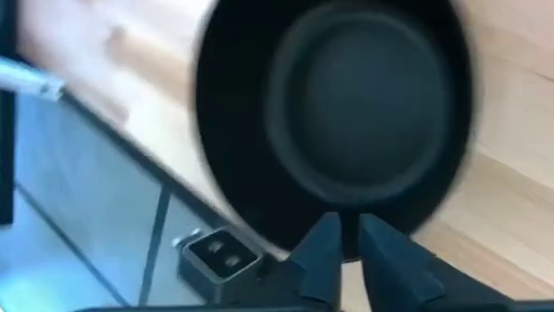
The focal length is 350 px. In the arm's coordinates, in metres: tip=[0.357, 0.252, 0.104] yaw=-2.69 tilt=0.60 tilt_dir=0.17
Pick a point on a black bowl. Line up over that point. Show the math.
Black bowl: pixel (337, 115)
Going straight down, the gripper lands at: (446, 171)
Offset right in the image ≈ -0.076 m
Offset up in the image ≈ 0.027 m
Image right, in the arm's axes = (cos(yaw), sin(yaw)) = (cos(-2.69), sin(-2.69)) = (-0.900, -0.436)
Image up, in the arm's axes = (-sin(yaw), cos(yaw)) = (0.436, -0.900)
Move = offset right * image right + offset up * image up = -0.076 * (-0.900, -0.436) + 0.027 * (0.436, -0.900) = (0.080, 0.009) m
Target = tip + move = (0.357, 0.252) + (0.080, 0.009) = (0.437, 0.261) m
Length of the move = sqrt(0.080^2 + 0.009^2) = 0.081 m
Lined up to begin with (within 0.02 m)? 0.081 >= 0.02, so no
